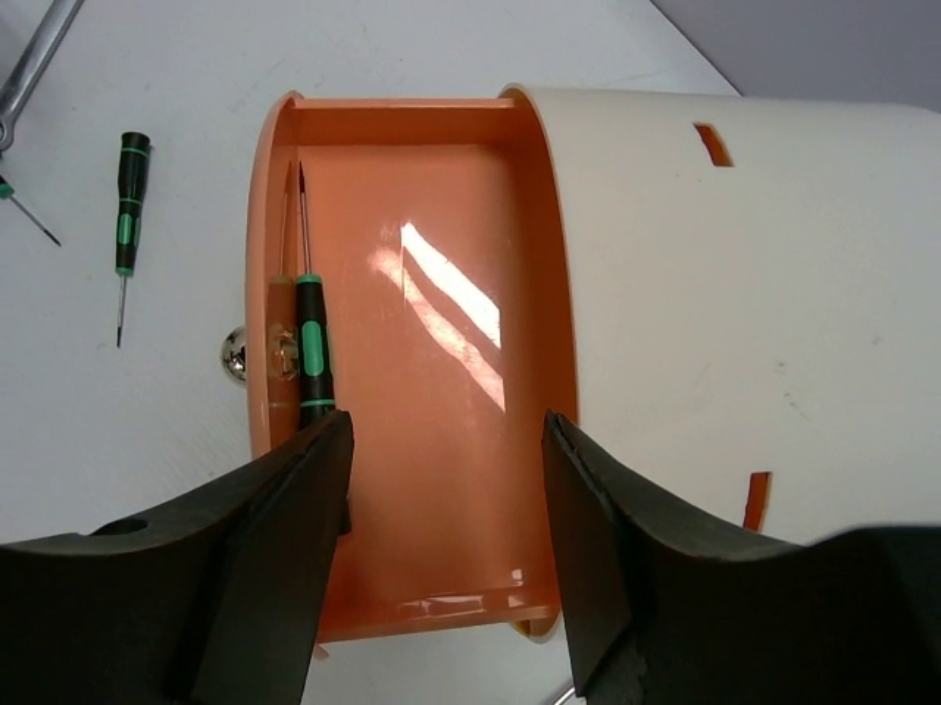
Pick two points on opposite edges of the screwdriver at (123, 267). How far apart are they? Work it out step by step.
Real size ≈ 14.4 cm
Opposite edges: (116, 341), (137, 132)
Size in the image = √((137 - 116)² + (341 - 132)²) = 210 px
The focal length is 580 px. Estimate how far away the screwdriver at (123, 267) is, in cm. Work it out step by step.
Distance from the camera = focal length × real size / size in the image = 580 × 14.4 / 210 = 39.8 cm
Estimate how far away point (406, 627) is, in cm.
19.6
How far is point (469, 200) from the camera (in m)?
0.24
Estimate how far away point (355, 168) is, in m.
0.23
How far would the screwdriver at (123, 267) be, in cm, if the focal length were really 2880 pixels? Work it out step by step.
Distance from the camera = focal length × real size / size in the image = 2880 × 14.4 / 210 = 197.5 cm
